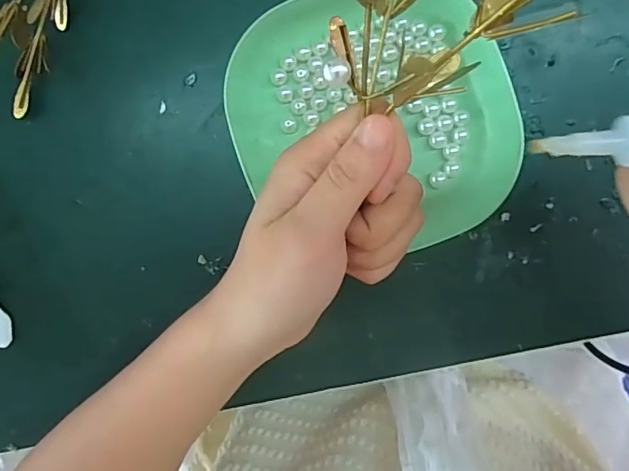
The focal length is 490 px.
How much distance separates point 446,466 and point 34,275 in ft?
0.803

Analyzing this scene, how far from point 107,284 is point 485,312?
0.728ft

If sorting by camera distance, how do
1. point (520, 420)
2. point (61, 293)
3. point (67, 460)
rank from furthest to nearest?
point (520, 420), point (61, 293), point (67, 460)

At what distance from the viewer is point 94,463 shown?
25.4cm

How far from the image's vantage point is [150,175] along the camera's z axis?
28.6 cm

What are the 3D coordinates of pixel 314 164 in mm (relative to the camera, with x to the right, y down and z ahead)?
(-1, -29, 192)

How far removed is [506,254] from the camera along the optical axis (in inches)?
11.81

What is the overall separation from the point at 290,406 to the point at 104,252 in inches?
6.18

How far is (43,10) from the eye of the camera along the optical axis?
9.86 inches

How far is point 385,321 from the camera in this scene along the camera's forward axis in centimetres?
30.4

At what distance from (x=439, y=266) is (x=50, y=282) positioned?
0.230m

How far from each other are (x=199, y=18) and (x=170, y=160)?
0.087 metres

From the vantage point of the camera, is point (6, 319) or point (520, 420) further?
point (520, 420)

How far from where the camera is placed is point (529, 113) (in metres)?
0.287

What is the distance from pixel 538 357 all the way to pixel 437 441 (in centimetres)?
17.3

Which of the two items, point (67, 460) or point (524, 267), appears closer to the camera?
point (67, 460)

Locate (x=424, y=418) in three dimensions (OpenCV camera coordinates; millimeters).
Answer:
(55, 92, 283)

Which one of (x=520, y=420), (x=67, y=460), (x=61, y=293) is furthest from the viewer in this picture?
(x=520, y=420)

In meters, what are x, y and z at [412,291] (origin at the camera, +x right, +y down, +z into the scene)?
(0.055, 0.029, 0.303)

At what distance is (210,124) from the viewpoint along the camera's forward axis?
28.2 centimetres

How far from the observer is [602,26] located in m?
0.280

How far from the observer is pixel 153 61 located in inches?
10.83
